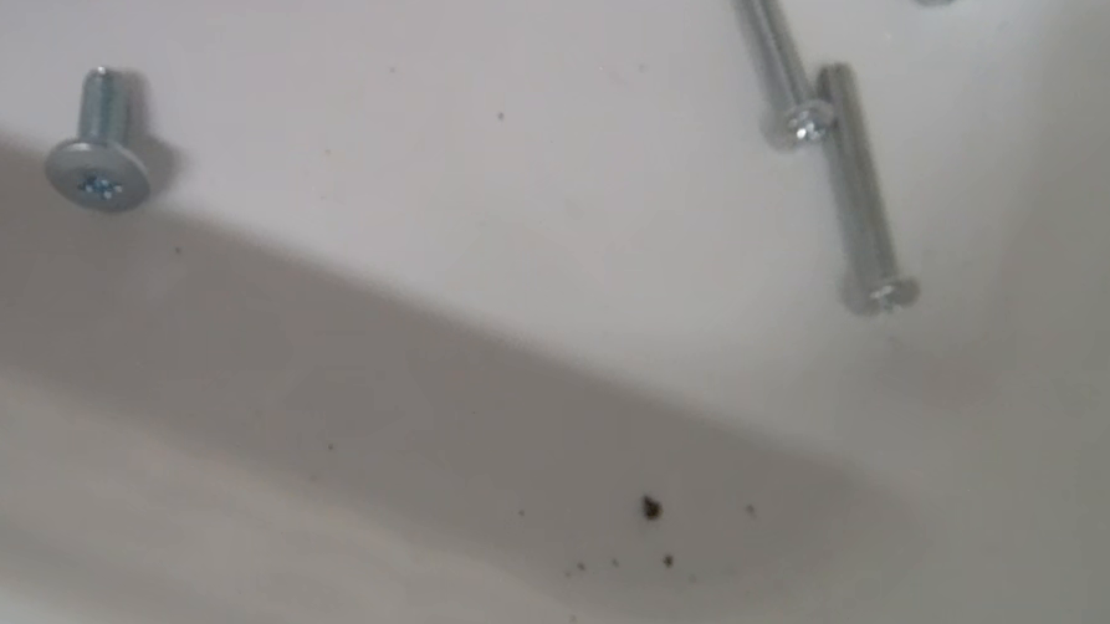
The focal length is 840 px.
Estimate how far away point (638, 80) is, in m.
0.117
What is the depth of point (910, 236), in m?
0.115
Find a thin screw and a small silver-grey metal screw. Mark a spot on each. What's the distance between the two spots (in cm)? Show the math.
Thin screw: pixel (92, 168), depth ≈ 10.8 cm
Small silver-grey metal screw: pixel (806, 116), depth ≈ 11.6 cm
Difference across the image ≈ 9.6 cm
Depth difference = 11.6 − 10.8 = 0.8 cm
Straight-line distance = √(difference across the image² + depth difference²) = √(9.6² + 0.8²) = 9.6 cm
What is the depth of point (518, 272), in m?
0.112
